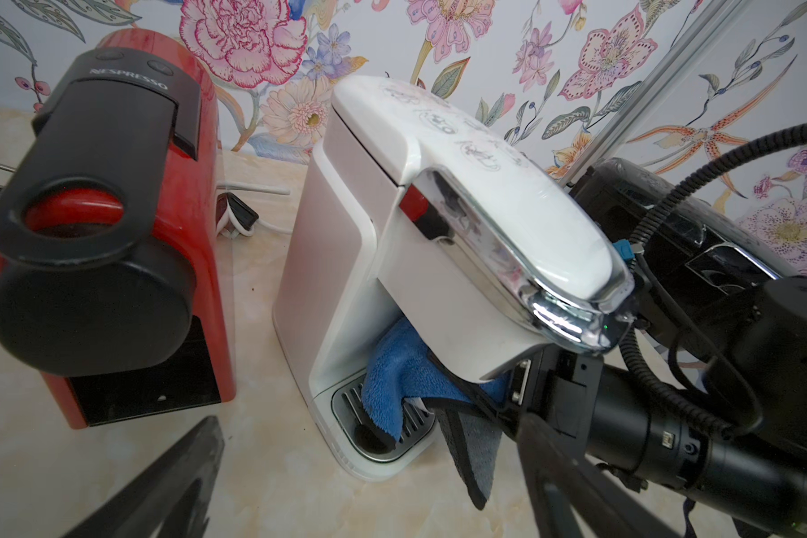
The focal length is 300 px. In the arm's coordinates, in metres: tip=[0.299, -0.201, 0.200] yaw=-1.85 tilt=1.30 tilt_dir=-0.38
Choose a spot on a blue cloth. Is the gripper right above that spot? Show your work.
Blue cloth: at (404, 374)
Spot straight below the gripper: (281, 526)
Error right in the image ~ 0.061 m
Error up in the image ~ 0.075 m
Image right, in the arm's axes = (cos(yaw), sin(yaw)) = (cos(-1.85), sin(-1.85)) = (-0.276, -0.961)
Image up, in the arm's axes = (-sin(yaw), cos(yaw)) = (0.961, -0.276)
Move = error right * image right + error up * image up = 0.061 * (-0.276, -0.961) + 0.075 * (0.961, -0.276) = (0.055, -0.079) m
Goal = tip + move = (0.299, -0.201) + (0.055, -0.079) = (0.354, -0.280) m
Length of the move = sqrt(0.055**2 + (-0.079)**2) = 0.096 m
Lined up (within 0.02 m)? 0.096 >= 0.02, so no
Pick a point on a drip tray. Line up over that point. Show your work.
Drip tray: at (347, 408)
Spot straight below the gripper: (281, 526)
Error right in the image ~ 0.037 m
Error up in the image ~ 0.074 m
Image right, in the arm's axes = (cos(yaw), sin(yaw)) = (cos(-1.85), sin(-1.85)) = (-0.276, -0.961)
Image up, in the arm's axes = (-sin(yaw), cos(yaw)) = (0.961, -0.276)
Move = error right * image right + error up * image up = 0.037 * (-0.276, -0.961) + 0.074 * (0.961, -0.276) = (0.061, -0.056) m
Goal = tip + move = (0.299, -0.201) + (0.061, -0.056) = (0.360, -0.257) m
Length of the move = sqrt(0.061**2 + (-0.056)**2) = 0.083 m
Lined up to begin with (within 0.02 m)? 0.083 >= 0.02, so no
